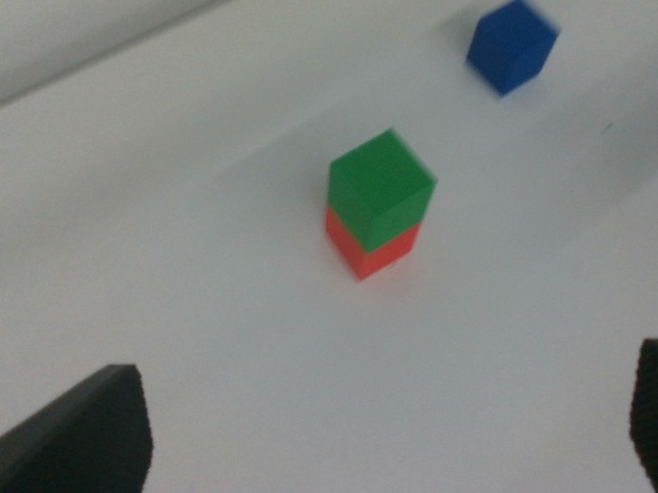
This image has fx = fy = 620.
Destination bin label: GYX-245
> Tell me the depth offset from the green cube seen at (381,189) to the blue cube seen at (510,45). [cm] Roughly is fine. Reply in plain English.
Taking the green cube seen at (381,189) as the reference, the blue cube seen at (510,45) is farther away by 13 cm.
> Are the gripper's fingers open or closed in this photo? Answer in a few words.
Open, fingers spread apart
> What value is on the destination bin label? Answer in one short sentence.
The destination bin label is GYX-245.
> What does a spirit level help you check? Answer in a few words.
Whether a surface is level
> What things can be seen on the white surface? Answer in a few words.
Green, red and blue cubes
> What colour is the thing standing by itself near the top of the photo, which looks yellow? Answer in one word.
Blue
